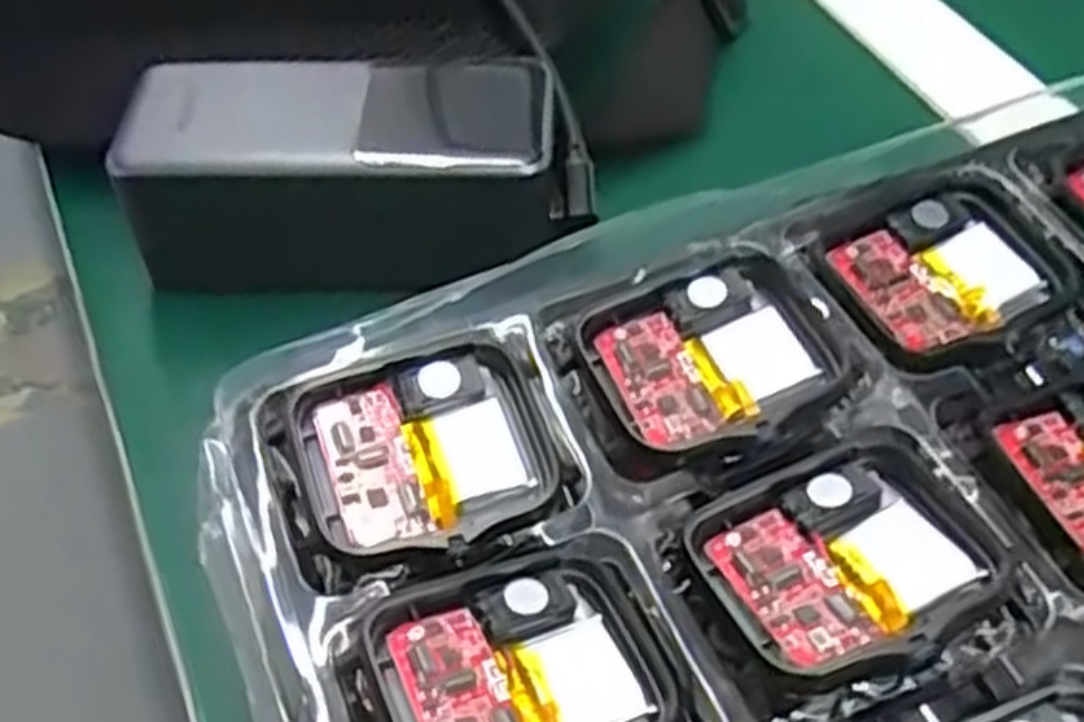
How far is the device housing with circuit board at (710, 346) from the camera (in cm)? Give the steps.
Edges: (603, 398), (808, 318)
Physical size ≈ 4.0 cm
Size in pixels = √((808 − 603)² + (398 − 318)²) = 220 px
Focal length ≈ 1080 px
Distance from the camera = focal length × physical size / size in pixels = 1080 × 4.0 / 220 = 19.6 cm
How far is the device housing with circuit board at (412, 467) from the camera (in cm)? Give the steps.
Edges: (307, 504), (529, 422)
Physical size ≈ 4.1 cm
Size in pixels = √((529 − 307)² + (504 − 422)²) = 237 px
Distance from the camera = focal length × physical size / size in pixels = 1080 × 4.1 / 237 = 18.7 cm
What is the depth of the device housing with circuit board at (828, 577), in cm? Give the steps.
Edges: (745, 643), (949, 496)
Physical size ≈ 4.1 cm
Size in pixels = √((949 − 745)² + (643 − 496)²) = 251 px
Distance from the camera = focal length × physical size / size in pixels = 1080 × 4.1 / 251 = 17.6 cm
